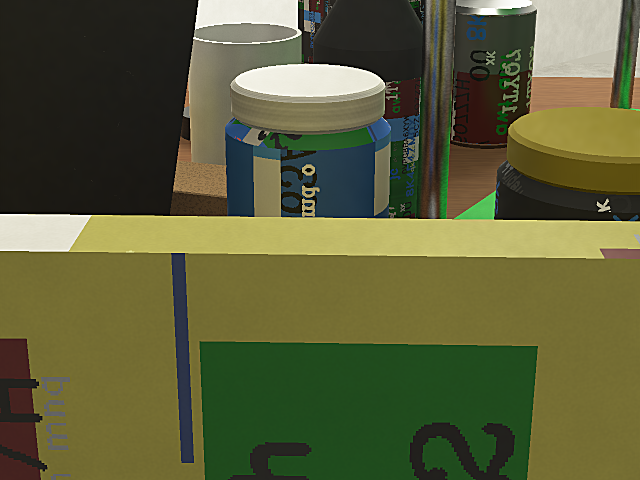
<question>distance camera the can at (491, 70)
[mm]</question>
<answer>857 mm</answer>
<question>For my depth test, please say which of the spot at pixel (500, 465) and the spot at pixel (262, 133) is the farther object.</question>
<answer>the spot at pixel (262, 133)</answer>
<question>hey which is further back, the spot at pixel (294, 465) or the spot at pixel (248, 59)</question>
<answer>the spot at pixel (248, 59)</answer>
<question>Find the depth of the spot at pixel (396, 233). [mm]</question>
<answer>214 mm</answer>
